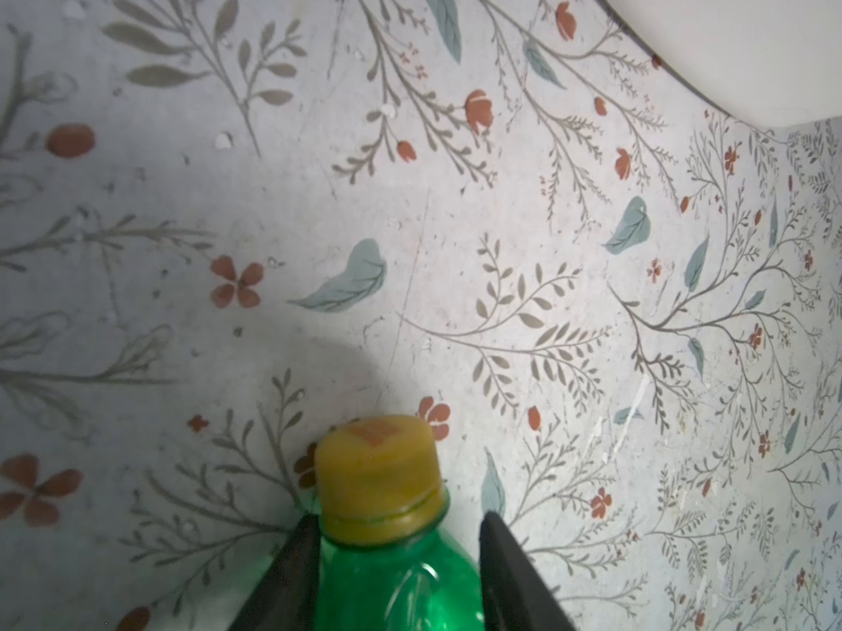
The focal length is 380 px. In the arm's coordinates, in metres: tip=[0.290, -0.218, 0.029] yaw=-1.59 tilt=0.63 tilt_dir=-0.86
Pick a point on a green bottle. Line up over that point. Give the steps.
Green bottle: at (399, 604)
Spot straight below the gripper: (395, 539)
Error right in the picture ≈ -0.005 m
Error up in the picture ≈ -0.006 m
Picture right, in the arm's axes = (cos(yaw), sin(yaw)) = (cos(-1.59), sin(-1.59)) = (-0.019, -1.000)
Picture up, in the arm's axes = (-sin(yaw), cos(yaw)) = (1.000, -0.019)
Move = error right · picture right + error up · picture up = -0.005 · (-0.019, -1.000) + (-0.006) · (1.000, -0.019) = (-0.006, 0.005) m
Target = tip + move = (0.290, -0.218) + (-0.006, 0.005) = (0.284, -0.213) m
Distance to move = √((-0.006)² + 0.005²) = 0.008 m
Lined up already (within 0.02 m)? 0.008 < 0.02, so yes
